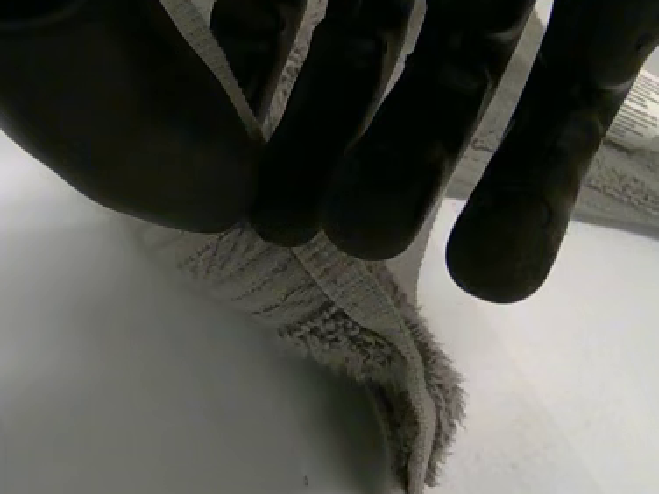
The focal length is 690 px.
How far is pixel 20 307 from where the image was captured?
0.453ft

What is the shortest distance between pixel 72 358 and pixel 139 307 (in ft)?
0.069

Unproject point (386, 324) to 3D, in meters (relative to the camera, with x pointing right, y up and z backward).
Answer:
(0.013, -0.018, -0.158)

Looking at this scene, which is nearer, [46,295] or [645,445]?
[46,295]

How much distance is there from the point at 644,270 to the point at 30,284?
269 millimetres

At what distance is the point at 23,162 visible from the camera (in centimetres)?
16.3

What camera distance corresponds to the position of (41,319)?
0.139 meters

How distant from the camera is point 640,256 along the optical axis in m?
0.325

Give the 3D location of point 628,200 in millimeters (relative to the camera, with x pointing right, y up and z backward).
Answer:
(136, 21, -326)

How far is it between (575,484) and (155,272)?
5.34 inches

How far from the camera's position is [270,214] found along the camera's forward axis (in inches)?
5.01

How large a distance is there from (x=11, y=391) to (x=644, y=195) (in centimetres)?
29.8

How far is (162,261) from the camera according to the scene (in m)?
0.165

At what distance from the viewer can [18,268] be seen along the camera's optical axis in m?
0.144

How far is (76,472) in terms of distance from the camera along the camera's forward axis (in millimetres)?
124

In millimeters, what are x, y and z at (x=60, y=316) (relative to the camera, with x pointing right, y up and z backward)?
(-57, -15, -142)

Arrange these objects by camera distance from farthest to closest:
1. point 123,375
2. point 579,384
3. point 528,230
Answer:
1. point 579,384
2. point 123,375
3. point 528,230

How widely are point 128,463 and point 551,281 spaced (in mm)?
186

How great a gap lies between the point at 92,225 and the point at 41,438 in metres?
0.055

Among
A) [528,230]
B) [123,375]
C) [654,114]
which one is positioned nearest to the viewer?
[528,230]

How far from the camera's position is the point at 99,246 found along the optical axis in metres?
0.158

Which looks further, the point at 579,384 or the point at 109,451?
the point at 579,384
